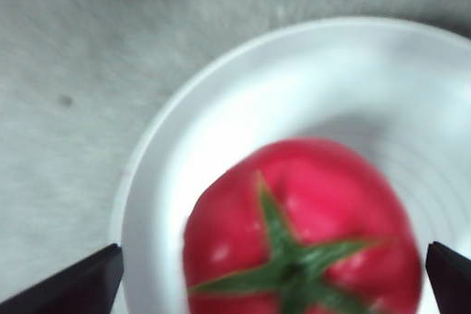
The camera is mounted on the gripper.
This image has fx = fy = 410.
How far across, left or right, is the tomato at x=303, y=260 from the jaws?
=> 6 mm right.
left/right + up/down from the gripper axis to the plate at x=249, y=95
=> 11 mm left; 36 mm up.
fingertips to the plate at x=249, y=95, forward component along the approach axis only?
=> Roughly 58 mm.
